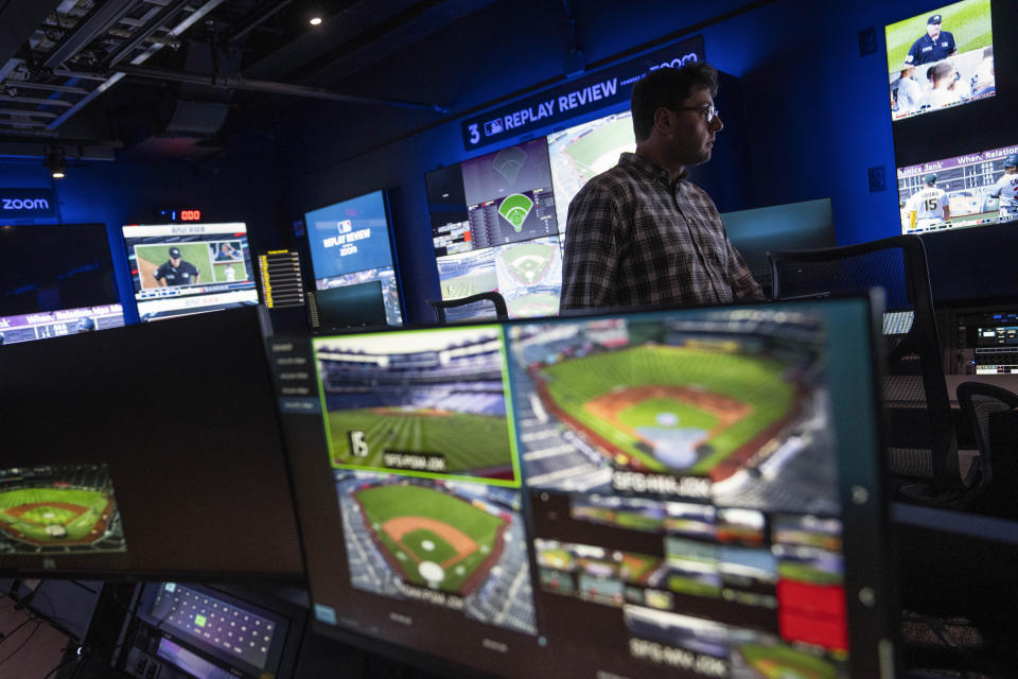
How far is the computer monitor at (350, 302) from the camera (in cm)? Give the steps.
Edges: (316, 313), (384, 303)
Real span ≈ 37.9 cm
Span in the image = sqrt((384 - 316)^2 + (313 - 303)^2) = 69 px
Focal length ≈ 600 px
Depth = focal length * real span / span in the image = 600 * 37.9 / 69 = 329.6 cm
